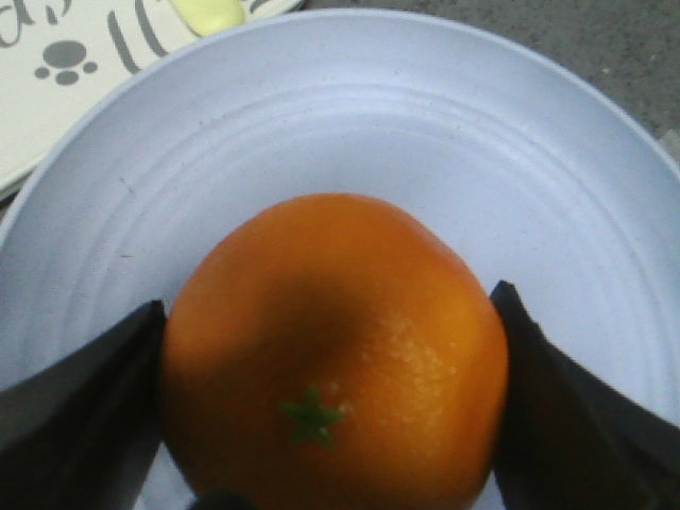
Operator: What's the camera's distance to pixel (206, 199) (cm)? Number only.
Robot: 17.9
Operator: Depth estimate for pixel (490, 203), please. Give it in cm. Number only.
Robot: 19.3
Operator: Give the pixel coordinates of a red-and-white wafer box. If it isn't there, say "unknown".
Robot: unknown
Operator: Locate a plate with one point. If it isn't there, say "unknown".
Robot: (372, 118)
